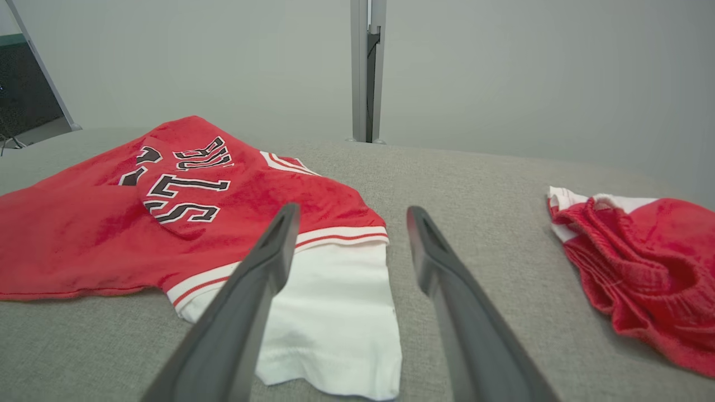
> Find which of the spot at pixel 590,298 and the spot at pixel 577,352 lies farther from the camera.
The spot at pixel 590,298
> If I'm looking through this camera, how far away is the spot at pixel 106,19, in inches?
26.6 inches
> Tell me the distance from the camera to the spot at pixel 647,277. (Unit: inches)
6.1 inches
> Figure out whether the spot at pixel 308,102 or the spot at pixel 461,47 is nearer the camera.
The spot at pixel 461,47
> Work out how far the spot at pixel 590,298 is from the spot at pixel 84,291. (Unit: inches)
13.9 inches
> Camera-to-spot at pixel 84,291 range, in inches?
7.2 inches
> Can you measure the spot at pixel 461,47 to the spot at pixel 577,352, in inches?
23.7 inches
